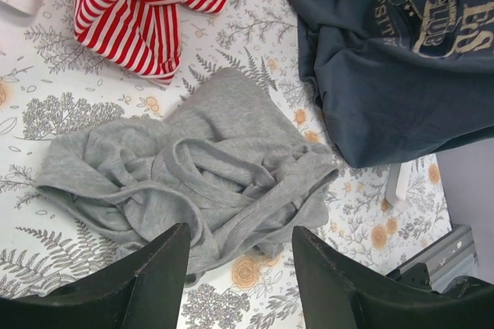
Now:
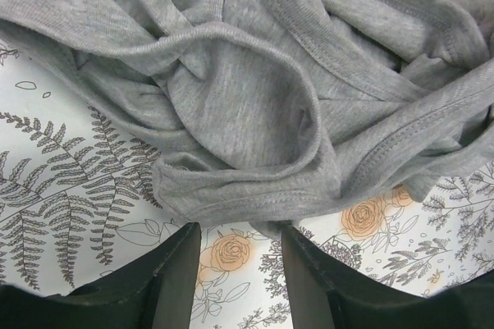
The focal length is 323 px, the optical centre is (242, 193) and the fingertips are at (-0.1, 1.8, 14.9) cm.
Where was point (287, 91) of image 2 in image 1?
[185, 207]
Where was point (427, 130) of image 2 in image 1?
[254, 219]
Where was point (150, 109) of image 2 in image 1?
[113, 220]
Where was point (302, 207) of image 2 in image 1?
[198, 266]
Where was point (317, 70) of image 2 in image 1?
[198, 196]
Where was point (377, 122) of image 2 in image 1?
[232, 217]
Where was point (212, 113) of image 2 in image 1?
[147, 220]
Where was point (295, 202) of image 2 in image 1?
[195, 263]
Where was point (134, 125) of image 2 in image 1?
[103, 229]
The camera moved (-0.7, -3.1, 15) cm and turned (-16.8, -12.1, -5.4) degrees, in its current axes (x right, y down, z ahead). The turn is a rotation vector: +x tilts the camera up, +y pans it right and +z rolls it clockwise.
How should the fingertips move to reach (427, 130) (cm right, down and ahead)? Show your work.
Same point in image 1: (254, 219)
Lens distortion: small
Corrected for the turn = (254, 219) rotated by (16.8, 12.1, 5.4) degrees = (327, 127)
Disparity in x = 327 - 427 = -100 px
Pixels from centre = 327 - 242 = 85 px
Depth = (focal length × move right - pixels from centre × move ahead) / disparity = (323 × (-0.7) - 85 × 15) / (-100) = (-226.1 - 1275) / (-100) = -1501.1 / (-100) = 15.0 cm
Right of the camera = (x - centre x) × depth / focal length = (427 - 242) × 15.0 / 323 = 8.6 cm
Down from the camera = (y - centre y) × depth / focal length = (130 - 193) × 15.0 / 323 = -2.9 cm
From the fingertips = (right, down, depth) - fingertips = (8.6, -2.9, 15.0) - (-0.1, 1.8, 14.9) = (8.7, -4.7, 0.1) cm
If I closed now, would that point be between the fingertips? no
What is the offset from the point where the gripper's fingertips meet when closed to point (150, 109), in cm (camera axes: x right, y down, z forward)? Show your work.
Same point in image 1: (113, 220)
Lens distortion: small
Corrected for the turn = (113, 220) rotated by (16.8, 12.1, 5.4) degrees = (188, 116)
Disparity in x = 188 - 150 = 38 px
Pixels from centre = 188 - 242 = -54 px
Depth = (focal length × move right - pixels from centre × move ahead) / disparity = (323 × (-0.7) - (-54) × 15) / 38 = (-226.1 - (-810)) / 38 = 583.9 / 38 = 15.4 cm
Right of the camera = (x - centre x) × depth / focal length = (150 - 242) × 15.4 / 323 = -4.4 cm
Down from the camera = (y - centre y) × depth / focal length = (109 - 193) × 15.4 / 323 = -4.0 cm
From the fingertips = (right, down, depth) - fingertips = (-4.4, -4.0, 15.4) - (-0.1, 1.8, 14.9) = (-4.3, -5.8, 0.5) cm
If I closed now, would that point be between the fingertips? no
